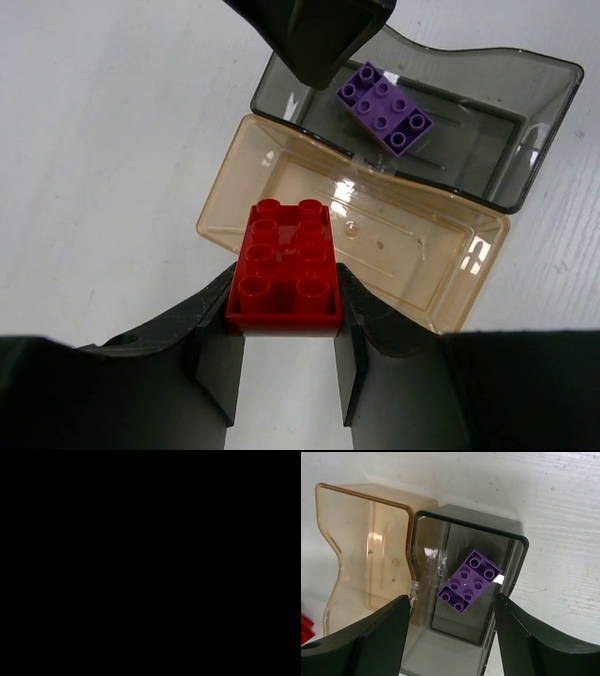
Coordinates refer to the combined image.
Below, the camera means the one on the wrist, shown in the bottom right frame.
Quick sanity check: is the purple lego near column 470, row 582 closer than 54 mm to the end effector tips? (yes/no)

No

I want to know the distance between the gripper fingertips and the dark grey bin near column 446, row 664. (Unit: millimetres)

127 mm

